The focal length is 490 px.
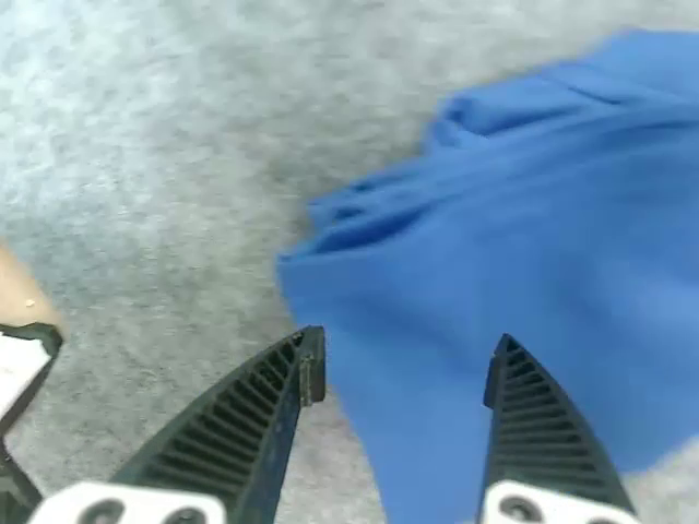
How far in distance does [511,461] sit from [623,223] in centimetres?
13.2

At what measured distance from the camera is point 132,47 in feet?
0.527

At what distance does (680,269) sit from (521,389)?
0.126 metres

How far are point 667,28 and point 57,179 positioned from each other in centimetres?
21.4

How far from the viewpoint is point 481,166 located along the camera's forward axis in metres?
0.173

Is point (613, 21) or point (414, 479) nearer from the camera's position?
point (613, 21)

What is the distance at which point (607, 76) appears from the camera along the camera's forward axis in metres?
0.166

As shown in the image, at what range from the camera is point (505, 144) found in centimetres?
17.0

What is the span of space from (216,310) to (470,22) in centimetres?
14.0

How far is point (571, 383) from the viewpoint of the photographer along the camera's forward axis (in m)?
0.210

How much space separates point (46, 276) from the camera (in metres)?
0.190

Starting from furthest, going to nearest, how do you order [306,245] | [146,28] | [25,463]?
[25,463]
[306,245]
[146,28]

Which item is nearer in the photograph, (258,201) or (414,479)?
(258,201)

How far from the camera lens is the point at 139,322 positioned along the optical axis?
19.9 centimetres

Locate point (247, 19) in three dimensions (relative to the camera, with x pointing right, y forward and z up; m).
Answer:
(-0.036, 0.158, 0.078)

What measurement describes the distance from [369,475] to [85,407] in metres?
0.129

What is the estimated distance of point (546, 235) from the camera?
18.7 centimetres

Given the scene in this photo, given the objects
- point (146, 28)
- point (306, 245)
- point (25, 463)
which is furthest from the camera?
point (25, 463)

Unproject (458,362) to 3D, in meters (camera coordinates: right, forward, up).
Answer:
(0.041, 0.208, -0.042)

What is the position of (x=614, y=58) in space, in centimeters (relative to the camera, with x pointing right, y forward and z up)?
(8.4, 16.4, 6.8)

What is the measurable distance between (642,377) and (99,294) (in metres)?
0.225

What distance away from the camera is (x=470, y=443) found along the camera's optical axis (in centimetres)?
22.5

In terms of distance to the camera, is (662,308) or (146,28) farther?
(662,308)
